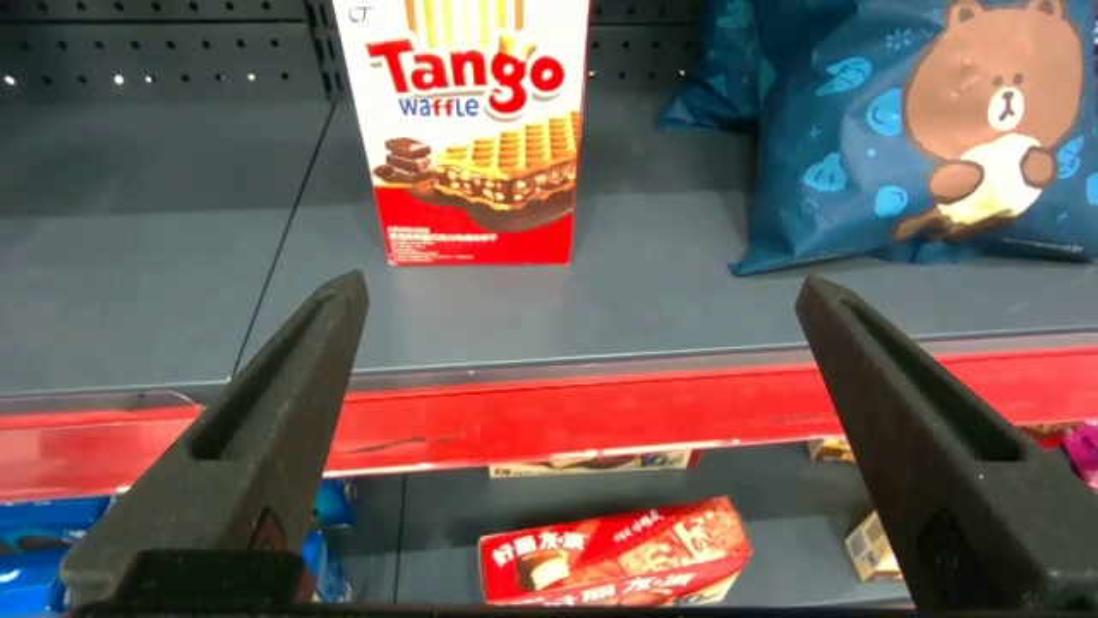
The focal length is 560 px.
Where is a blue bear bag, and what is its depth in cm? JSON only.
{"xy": [908, 127], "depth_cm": 26.2}
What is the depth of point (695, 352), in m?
0.261
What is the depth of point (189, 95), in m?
0.431
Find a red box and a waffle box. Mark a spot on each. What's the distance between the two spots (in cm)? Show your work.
Red box: pixel (611, 550), depth ≈ 50.6 cm
Waffle box: pixel (472, 127), depth ≈ 24.7 cm
Gap in the image plane ≈ 31.2 cm
Depth gap = 50.6 − 24.7 = 25.9 cm
Distance = √(gap in the image plane² + depth gap²) = √(31.2² + 25.9²) = 40.5 cm
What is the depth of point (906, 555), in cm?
8.5
